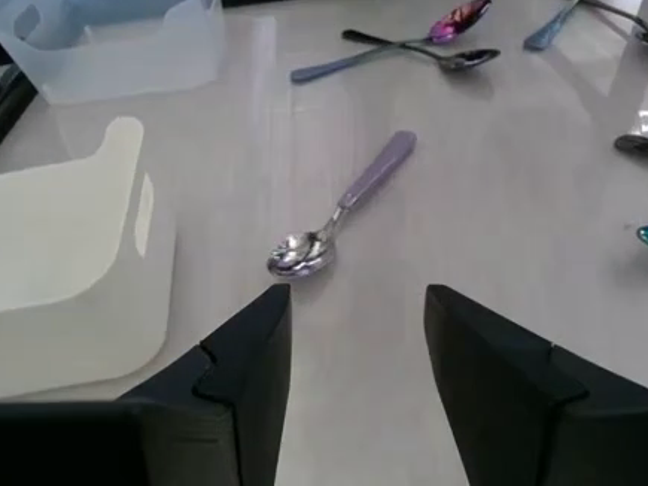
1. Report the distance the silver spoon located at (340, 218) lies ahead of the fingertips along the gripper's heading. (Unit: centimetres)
Around 21 centimetres to go.
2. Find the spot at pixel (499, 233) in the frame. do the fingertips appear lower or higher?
In the frame, the fingertips appear lower than the spot at pixel (499, 233).
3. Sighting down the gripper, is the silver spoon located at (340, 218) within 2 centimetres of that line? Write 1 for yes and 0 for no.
0
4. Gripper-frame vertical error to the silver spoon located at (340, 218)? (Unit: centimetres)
It's 5 centimetres down in the gripper's frame.
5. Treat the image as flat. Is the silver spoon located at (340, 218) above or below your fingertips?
The silver spoon located at (340, 218) appears above the fingertips in the image.
